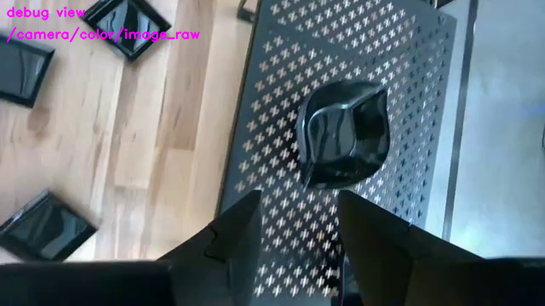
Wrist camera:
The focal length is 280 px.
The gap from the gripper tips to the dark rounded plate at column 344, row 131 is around fourteen centimetres.
